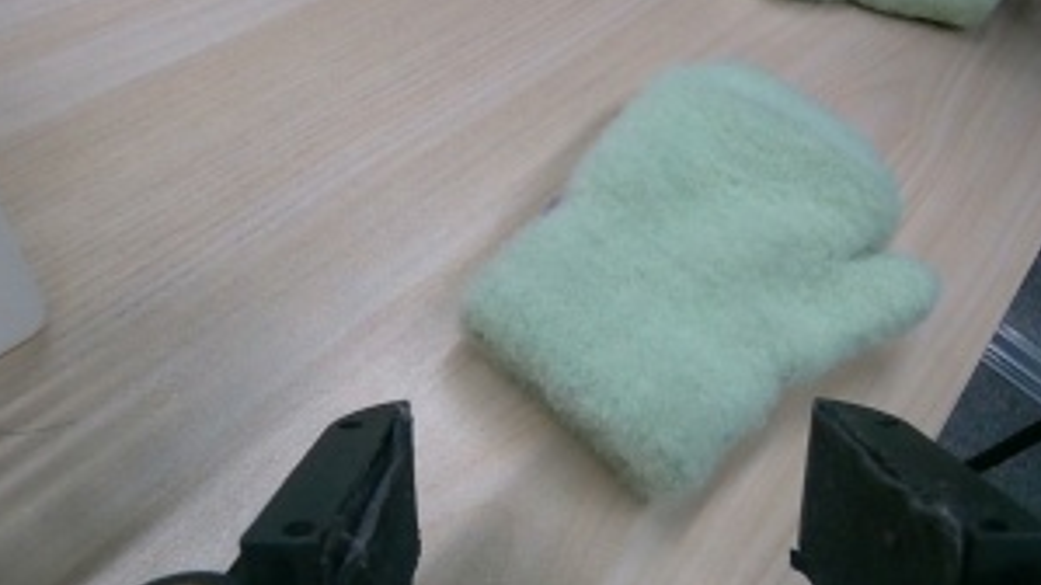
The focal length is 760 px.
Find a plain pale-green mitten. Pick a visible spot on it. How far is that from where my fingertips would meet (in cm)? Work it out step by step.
Where the fingertips would meet: pixel (618, 450), depth ≈ 11.4 cm
Plain pale-green mitten: pixel (698, 283), depth ≈ 15.2 cm
Forward = object depth − fingertip depth = 15.2 − 11.4 = 3.8 cm
Right of the fingertips ≈ 1.9 cm
Down from the fingertips ≈ -3.1 cm
Total distance = √(forward² + right² + down²) = √(3.8² + 1.9² + (-3.1)²) = 5.3 cm
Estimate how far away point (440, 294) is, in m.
0.162
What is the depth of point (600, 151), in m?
0.165
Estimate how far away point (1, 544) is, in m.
0.119
